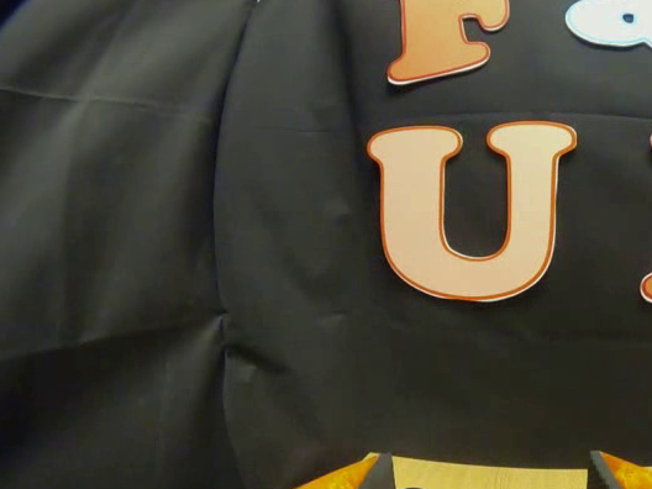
> Does the spot at (542, 47) appear closer to the camera than the spot at (380, 438) in this picture? Answer yes or no.
Yes
> Tell me: the spot at (588, 416) or the spot at (399, 393), which is nearer the camera?
The spot at (588, 416)
> If you measured straight from the spot at (588, 416) to the spot at (380, 438) with a ruler, what would you get?
39.0 cm
